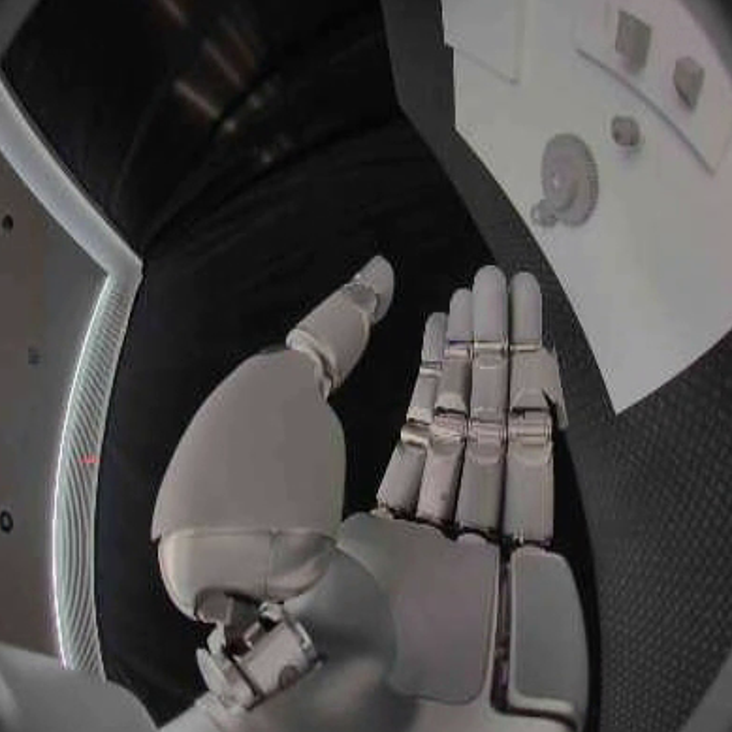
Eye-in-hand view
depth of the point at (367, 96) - 105 cm
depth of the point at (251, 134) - 110 cm
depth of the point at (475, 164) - 29 cm
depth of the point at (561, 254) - 18 cm
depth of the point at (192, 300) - 119 cm
